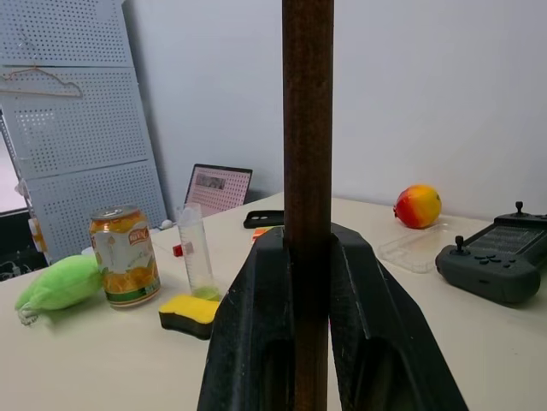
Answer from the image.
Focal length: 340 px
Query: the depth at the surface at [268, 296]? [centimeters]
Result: That's 6.6 cm.
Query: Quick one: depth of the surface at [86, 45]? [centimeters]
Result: 125.8 cm or so.
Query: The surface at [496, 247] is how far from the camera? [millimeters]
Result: I'd say 388 mm.
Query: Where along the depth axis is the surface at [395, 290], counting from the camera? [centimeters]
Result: I'd say 6.9 cm.
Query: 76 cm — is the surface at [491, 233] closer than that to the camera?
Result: Yes.
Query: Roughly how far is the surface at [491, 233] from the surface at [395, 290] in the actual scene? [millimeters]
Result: Around 447 mm.
